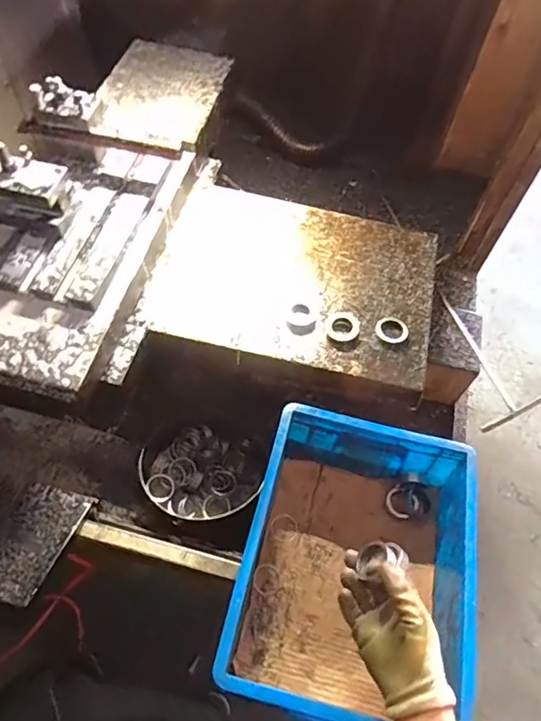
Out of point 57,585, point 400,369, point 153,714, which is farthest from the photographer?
point 57,585

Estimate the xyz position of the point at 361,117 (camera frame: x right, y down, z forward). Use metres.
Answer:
(0.197, -0.528, 1.136)

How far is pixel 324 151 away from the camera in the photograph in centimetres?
119.0

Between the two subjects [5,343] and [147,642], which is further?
[147,642]

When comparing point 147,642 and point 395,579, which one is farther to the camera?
point 147,642

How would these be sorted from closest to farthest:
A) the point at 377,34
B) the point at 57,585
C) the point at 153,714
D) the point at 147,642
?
1. the point at 153,714
2. the point at 377,34
3. the point at 57,585
4. the point at 147,642

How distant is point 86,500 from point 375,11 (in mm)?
993

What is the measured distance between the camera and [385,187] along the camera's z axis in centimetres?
119.2

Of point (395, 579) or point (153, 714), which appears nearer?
point (395, 579)

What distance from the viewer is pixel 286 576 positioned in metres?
0.694

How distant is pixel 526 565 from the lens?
142.4cm

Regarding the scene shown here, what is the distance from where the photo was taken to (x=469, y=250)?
1005 millimetres

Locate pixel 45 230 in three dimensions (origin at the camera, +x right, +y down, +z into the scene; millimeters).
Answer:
(-309, -178, 718)

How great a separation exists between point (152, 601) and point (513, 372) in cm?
134.9

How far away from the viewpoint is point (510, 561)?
143.4cm

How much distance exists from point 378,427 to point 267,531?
0.211m

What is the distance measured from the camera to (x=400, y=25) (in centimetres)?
98.3

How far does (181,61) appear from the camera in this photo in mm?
942

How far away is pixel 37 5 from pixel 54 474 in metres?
0.836

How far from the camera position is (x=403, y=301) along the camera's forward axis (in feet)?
2.635

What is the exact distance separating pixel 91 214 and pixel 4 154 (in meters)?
0.131

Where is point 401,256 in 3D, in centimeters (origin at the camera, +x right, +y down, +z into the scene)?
(21.3, -17.1, 85.4)

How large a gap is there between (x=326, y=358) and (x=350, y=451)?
13.6cm
